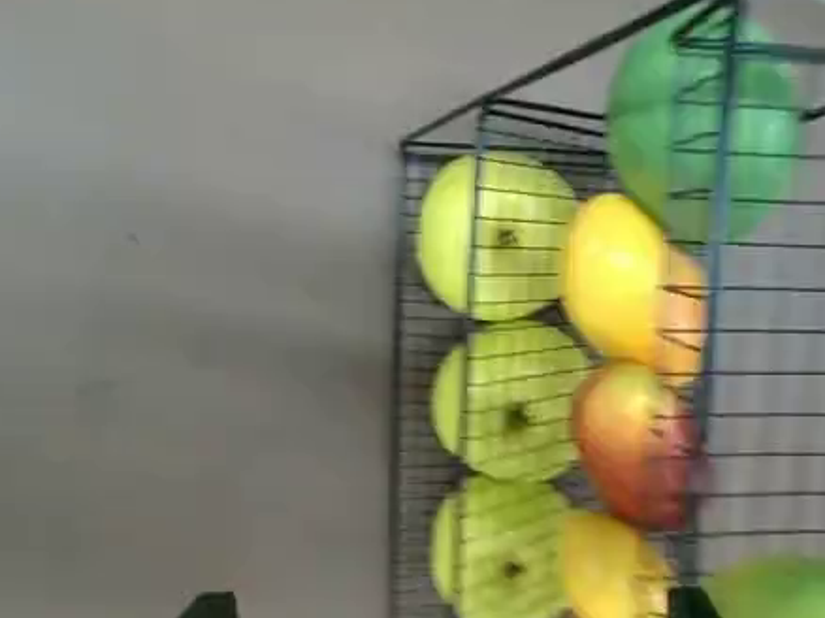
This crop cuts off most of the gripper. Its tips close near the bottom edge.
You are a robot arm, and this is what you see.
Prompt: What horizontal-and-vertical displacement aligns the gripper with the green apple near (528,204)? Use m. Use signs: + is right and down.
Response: (+0.025, -0.102)

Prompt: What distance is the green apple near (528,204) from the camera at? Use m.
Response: 0.442

